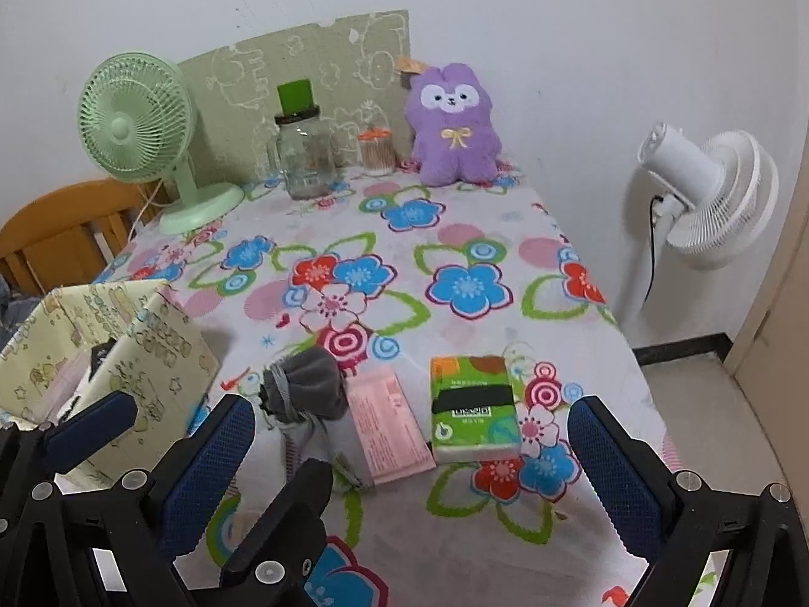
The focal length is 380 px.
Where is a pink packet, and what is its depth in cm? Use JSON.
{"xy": [394, 445], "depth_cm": 22.4}
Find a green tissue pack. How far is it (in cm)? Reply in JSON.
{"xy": [473, 403], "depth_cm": 22.3}
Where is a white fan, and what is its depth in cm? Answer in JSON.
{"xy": [716, 206], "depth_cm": 47.7}
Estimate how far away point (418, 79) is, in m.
0.554
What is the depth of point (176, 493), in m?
0.064
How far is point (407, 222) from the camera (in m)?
0.470
